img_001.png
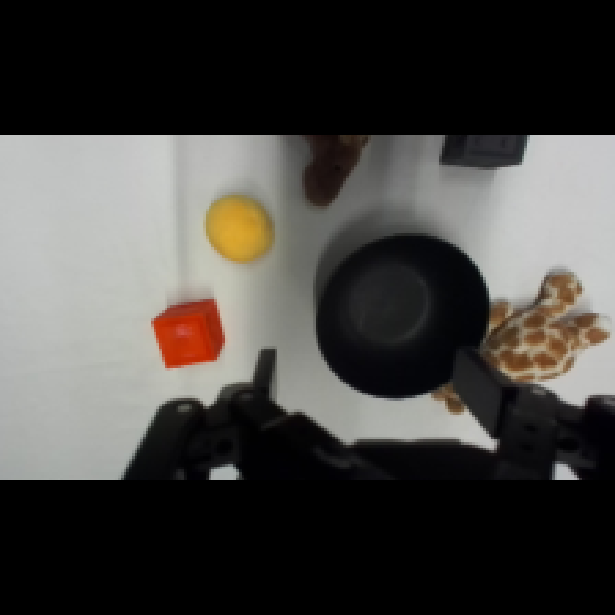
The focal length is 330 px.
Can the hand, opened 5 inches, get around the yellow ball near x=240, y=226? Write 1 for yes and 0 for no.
1

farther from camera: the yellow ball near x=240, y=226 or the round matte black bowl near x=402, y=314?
round matte black bowl

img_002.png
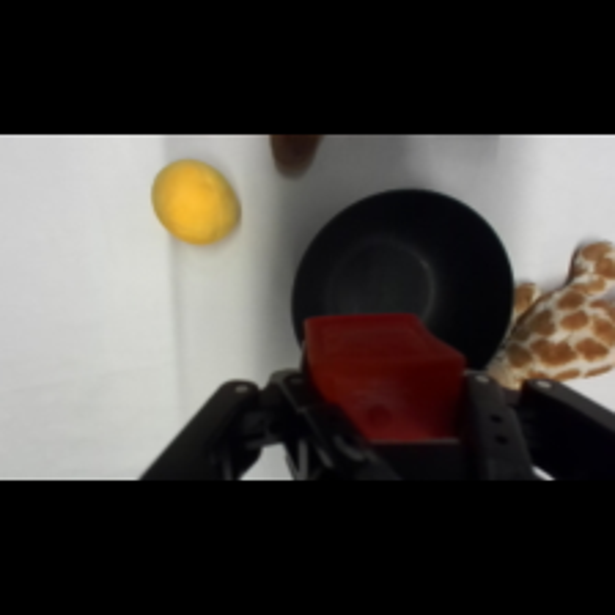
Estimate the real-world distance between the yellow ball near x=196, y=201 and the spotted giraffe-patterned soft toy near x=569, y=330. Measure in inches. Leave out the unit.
12.7

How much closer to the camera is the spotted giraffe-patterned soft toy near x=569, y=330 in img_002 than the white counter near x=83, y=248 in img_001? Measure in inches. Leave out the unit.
3.4

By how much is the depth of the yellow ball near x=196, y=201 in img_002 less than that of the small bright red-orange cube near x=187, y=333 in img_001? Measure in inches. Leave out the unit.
3.7

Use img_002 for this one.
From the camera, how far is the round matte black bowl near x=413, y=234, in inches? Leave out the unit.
11.7

